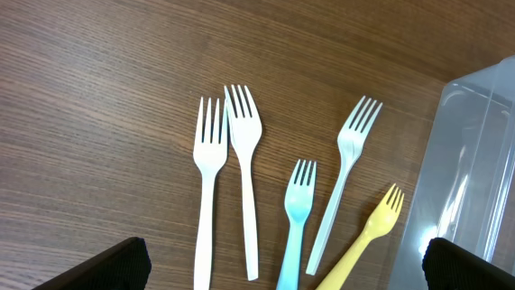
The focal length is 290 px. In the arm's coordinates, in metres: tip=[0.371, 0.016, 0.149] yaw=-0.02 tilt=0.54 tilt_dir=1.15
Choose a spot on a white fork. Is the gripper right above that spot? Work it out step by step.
White fork: at (211, 147)
Going straight down, the gripper lands at: (245, 194)
Gap right in the picture ≈ -0.029 m
Gap up in the picture ≈ 0.038 m
Picture right, in the arm's axes = (cos(yaw), sin(yaw)) = (cos(-0.02), sin(-0.02)) = (1.000, -0.020)
Picture up, in the arm's axes = (-sin(yaw), cos(yaw)) = (0.020, 1.000)
Move = gap right × picture right + gap up × picture up = -0.029 × (1.000, -0.020) + 0.038 × (0.020, 1.000) = (-0.028, 0.039) m
Target = tip + move = (0.371, 0.016) + (-0.028, 0.039) = (0.343, 0.055) m
Distance to move = √((-0.028)² + 0.039²) = 0.048 m
Lined up (within 0.02 m)? 0.048 ≥ 0.02, so no
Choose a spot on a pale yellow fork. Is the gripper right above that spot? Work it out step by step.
Pale yellow fork: at (381, 220)
Going straight down, the gripper lands at: (245, 194)
Gap right in the picture ≈ 0.126 m
Gap up in the picture ≈ -0.027 m
Picture right, in the arm's axes = (cos(yaw), sin(yaw)) = (cos(-0.02), sin(-0.02)) = (1.000, -0.020)
Picture up, in the arm's axes = (-sin(yaw), cos(yaw)) = (0.020, 1.000)
Move = gap right × picture right + gap up × picture up = 0.126 × (1.000, -0.020) + (-0.027) × (0.020, 1.000) = (0.125, -0.030) m
Target = tip + move = (0.371, 0.016) + (0.125, -0.030) = (0.496, -0.014) m
Distance to move = √(0.125² + (-0.030)²) = 0.129 m
Lined up (within 0.02 m)? 0.129 ≥ 0.02, so no
